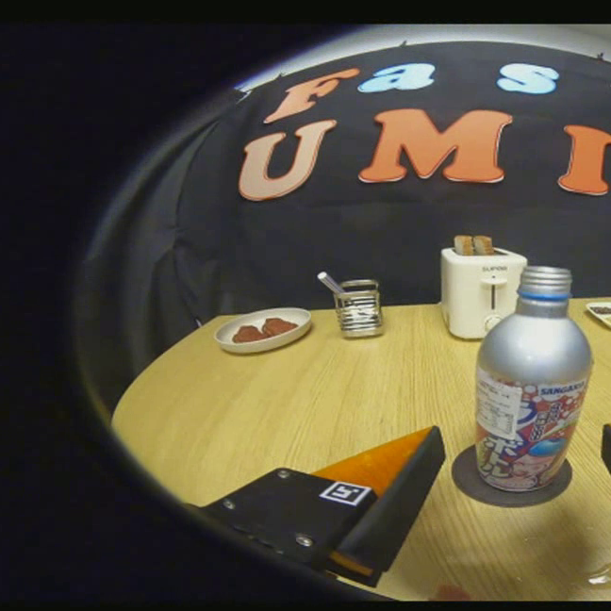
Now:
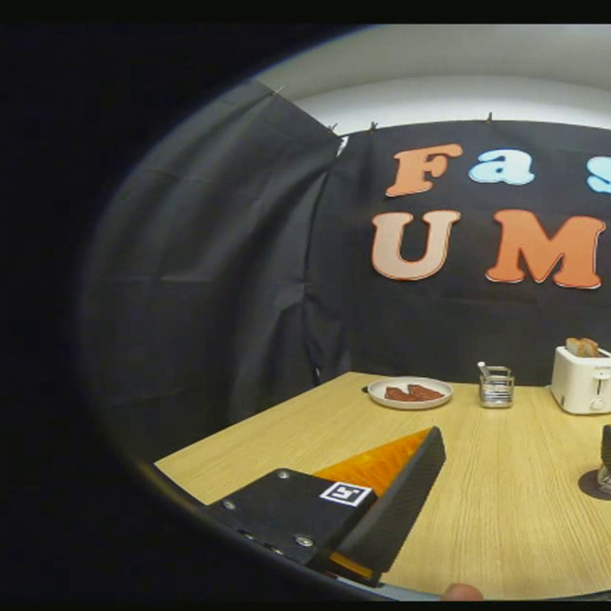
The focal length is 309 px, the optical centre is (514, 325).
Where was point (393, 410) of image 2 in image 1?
[239, 356]
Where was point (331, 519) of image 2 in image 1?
on the gripper
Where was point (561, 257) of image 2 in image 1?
[453, 150]
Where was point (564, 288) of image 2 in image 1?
[456, 182]
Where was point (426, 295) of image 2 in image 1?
[293, 211]
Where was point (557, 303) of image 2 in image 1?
[448, 202]
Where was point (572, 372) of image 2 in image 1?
[455, 278]
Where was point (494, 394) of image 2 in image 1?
[359, 318]
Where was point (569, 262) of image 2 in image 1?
[463, 154]
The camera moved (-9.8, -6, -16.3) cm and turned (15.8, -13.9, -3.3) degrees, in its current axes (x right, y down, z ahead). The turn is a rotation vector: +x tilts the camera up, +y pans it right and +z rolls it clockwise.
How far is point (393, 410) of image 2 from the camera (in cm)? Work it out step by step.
Same point in image 1: (239, 356)
Lens distortion: too large to triangulate
Depth ≈ 57.8 cm
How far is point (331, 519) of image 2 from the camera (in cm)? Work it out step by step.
Same point in image 1: it moves with the camera, so can't triangulate
Depth ≈ 5.6 cm
